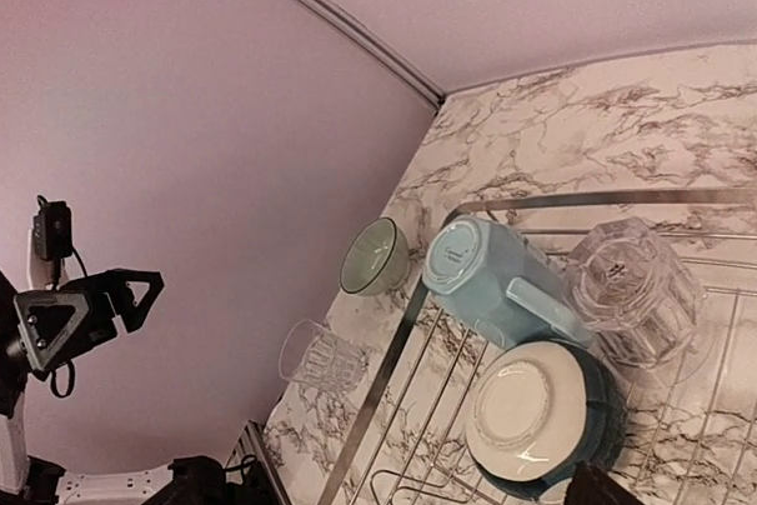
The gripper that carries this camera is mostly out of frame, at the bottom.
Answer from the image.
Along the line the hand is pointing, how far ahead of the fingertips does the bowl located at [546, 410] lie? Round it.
It's 11 centimeters.
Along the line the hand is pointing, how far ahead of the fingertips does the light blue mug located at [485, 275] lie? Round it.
It's 18 centimeters.
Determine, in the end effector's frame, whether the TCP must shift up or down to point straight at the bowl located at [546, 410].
It's down.
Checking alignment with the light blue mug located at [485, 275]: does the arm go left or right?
Right, I think.
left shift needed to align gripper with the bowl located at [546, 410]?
No
